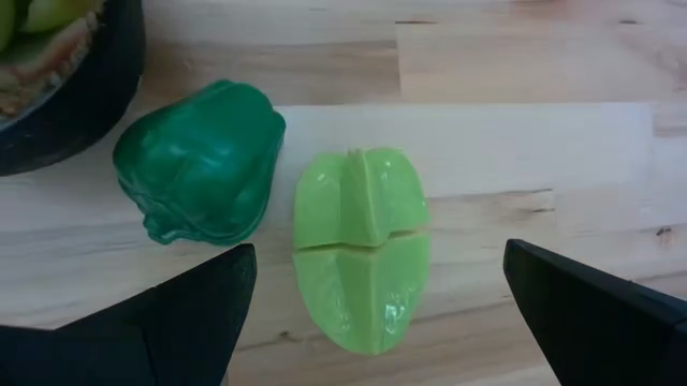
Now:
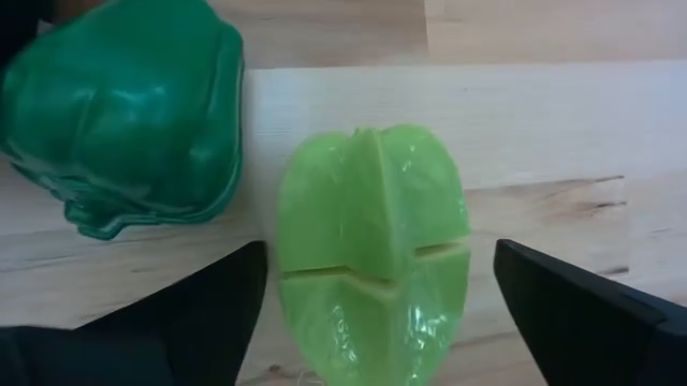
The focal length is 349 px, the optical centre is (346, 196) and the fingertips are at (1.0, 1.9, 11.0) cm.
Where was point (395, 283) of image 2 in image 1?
[374, 251]
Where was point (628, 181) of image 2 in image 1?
[556, 193]
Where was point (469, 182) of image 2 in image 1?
[434, 192]
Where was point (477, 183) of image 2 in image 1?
[440, 193]
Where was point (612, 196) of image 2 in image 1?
[544, 204]
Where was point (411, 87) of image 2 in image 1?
[390, 120]
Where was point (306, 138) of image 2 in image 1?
[313, 157]
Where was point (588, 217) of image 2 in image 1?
[527, 219]
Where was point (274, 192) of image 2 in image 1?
[292, 193]
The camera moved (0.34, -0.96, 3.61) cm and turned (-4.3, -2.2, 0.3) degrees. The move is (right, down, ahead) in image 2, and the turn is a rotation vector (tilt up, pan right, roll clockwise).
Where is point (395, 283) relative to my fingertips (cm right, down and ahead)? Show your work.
Match in image 1: (374, 251)
Lens distortion: small
Corrected for the turn = (374, 251) rotated by (4.3, 2.2, -0.3) degrees = (387, 224)
Parallax in y = 224 - 283 = -59 px
Pixels from centre = 224 - 196 = 28 px
Depth = (focal length · move down - pixels from centre · move ahead) / parallax = (349 · (-0.96) - 28 · 3.61) / (-59) = (-335.04 - 101.08) / (-59) = -436.12 / (-59) = 7.4 cm
Right of the camera = (x - centre x) · depth / focal length = (395 - 346) · 7.4 / 349 = 1.0 cm
Down from the camera = (y - centre y) · depth / focal length = (283 - 196) · 7.4 / 349 = 1.8 cm
Offset = (right, down, depth) - fingertips = (1.0, 1.8, 7.4) - (1.0, 1.9, 11.0) = (0.0, -0.1, -3.6) cm
Is that point where the fingertips would close? maybe
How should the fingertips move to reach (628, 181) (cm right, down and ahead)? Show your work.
Match in image 1: (556, 193)
Lens distortion: small
Corrected for the turn = (556, 193) rotated by (4.3, 2.2, -0.3) degrees = (575, 165)
Parallax in x = 575 - 628 = -53 px
Pixels from centre = 575 - 346 = 229 px
Depth = (focal length · move right - pixels from centre · move ahead) / parallax = (349 · 0.34 - 229 · 3.61) / (-53) = (118.66 - 826.69) / (-53) = -708.03 / (-53) = 13.4 cm
Right of the camera ≈ 11.0 cm
Down from the camera ≈ -0.6 cm
Offset = (right, down, depth) - fingertips = (11.0, -0.6, 13.4) - (1.0, 1.9, 11.0) = (10.0, -2.5, 2.4) cm
Is that point where the fingertips would close? no
